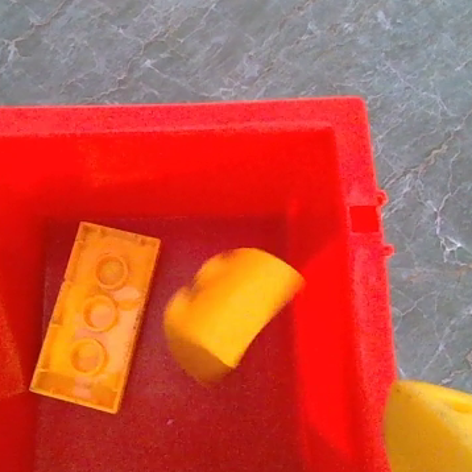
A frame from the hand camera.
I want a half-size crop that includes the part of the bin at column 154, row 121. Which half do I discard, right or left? right
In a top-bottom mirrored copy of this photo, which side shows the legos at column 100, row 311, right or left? left
